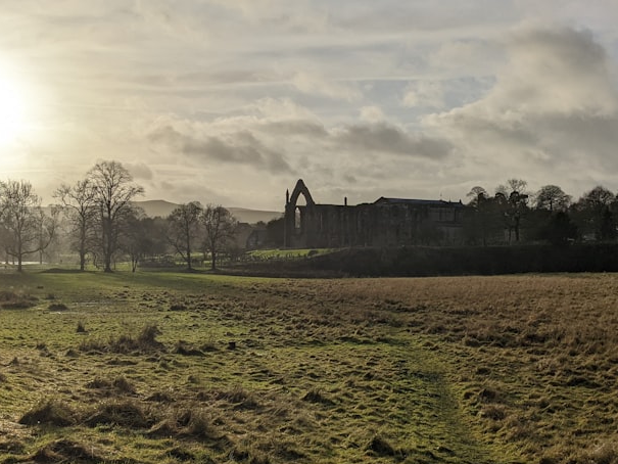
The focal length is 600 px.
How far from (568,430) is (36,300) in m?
37.9

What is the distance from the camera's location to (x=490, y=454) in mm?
13889

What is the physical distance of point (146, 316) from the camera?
36.4 m

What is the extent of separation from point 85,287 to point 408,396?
44.7 meters

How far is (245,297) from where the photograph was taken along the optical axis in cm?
4852

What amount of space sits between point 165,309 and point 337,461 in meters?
29.7

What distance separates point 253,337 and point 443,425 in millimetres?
14358

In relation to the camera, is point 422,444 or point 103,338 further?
point 103,338

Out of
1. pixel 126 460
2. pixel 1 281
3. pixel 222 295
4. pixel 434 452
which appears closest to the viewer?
pixel 126 460

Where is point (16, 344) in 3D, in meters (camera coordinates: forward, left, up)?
(24.16, 11.38, -4.39)

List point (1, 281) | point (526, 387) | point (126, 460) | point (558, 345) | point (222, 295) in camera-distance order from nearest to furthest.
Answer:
point (126, 460) < point (526, 387) < point (558, 345) < point (222, 295) < point (1, 281)

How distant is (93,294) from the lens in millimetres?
49628

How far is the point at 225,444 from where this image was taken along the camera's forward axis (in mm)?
13049

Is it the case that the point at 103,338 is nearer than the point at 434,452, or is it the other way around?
the point at 434,452

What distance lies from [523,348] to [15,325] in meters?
23.7

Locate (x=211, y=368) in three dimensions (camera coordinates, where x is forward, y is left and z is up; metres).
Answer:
(21.56, 3.39, -4.78)

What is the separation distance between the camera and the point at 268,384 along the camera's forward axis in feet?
63.5

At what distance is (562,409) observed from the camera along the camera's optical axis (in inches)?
647

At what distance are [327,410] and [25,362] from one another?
1046 cm

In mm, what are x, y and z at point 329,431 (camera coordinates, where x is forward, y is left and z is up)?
(14602, -500, -4748)

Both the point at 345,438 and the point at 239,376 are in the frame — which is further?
the point at 239,376

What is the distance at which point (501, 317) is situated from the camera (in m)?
32.1

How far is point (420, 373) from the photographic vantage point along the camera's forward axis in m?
21.6
